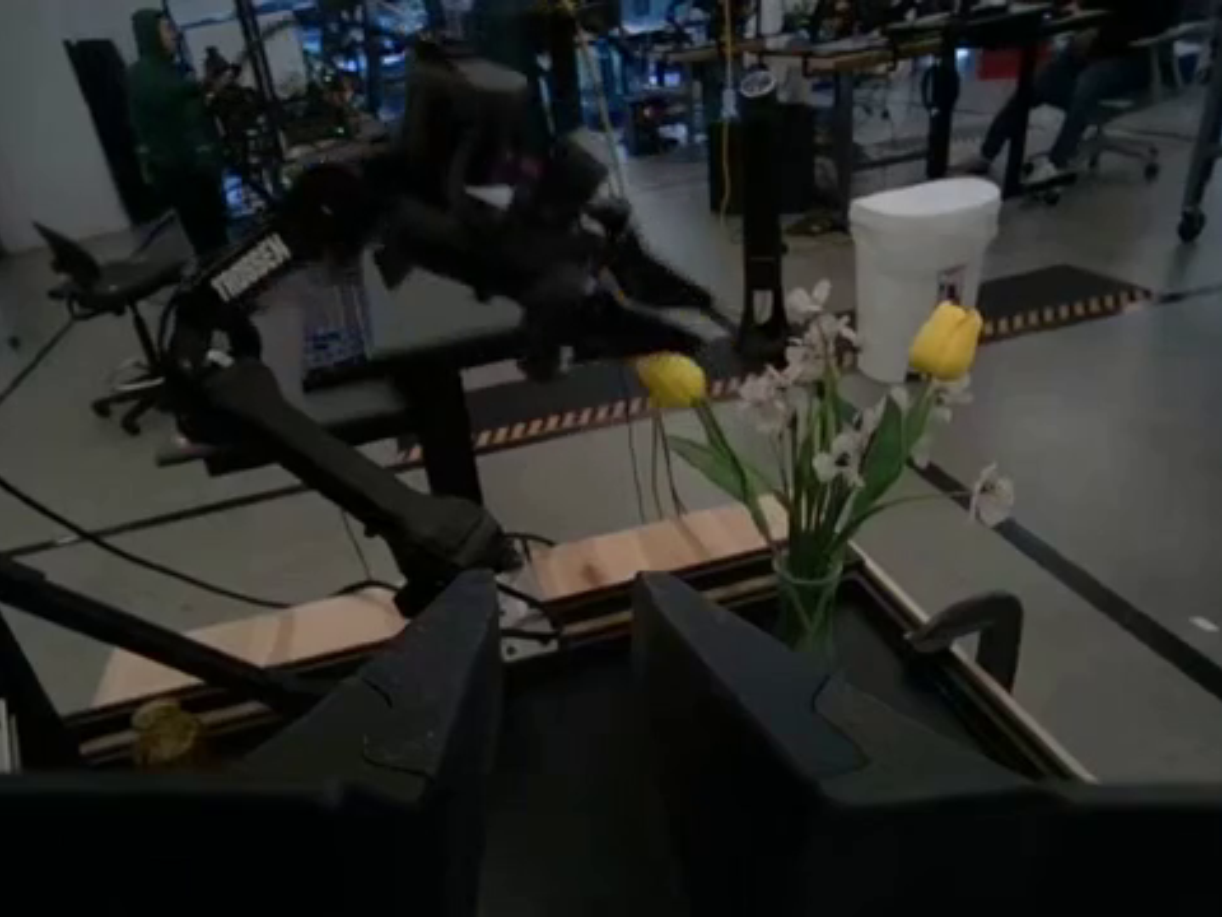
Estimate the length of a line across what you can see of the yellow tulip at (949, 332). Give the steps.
Actual size ≈ 4.6 cm
Edges: (934, 378), (958, 307)
Size in pixels = √((958 − 934)² + (378 − 307)²) = 75 px
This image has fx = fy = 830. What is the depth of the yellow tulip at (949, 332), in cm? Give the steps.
Distance = focal length × actual size ÷ size in pixels = 830 × 4.6 ÷ 75 = 50.9 cm
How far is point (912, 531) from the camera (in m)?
2.183
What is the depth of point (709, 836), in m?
0.078
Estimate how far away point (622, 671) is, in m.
0.717
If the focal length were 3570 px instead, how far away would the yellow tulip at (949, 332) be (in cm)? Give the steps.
Distance = focal length × actual size ÷ size in pixels = 3570 × 4.6 ÷ 75 = 219.0 cm
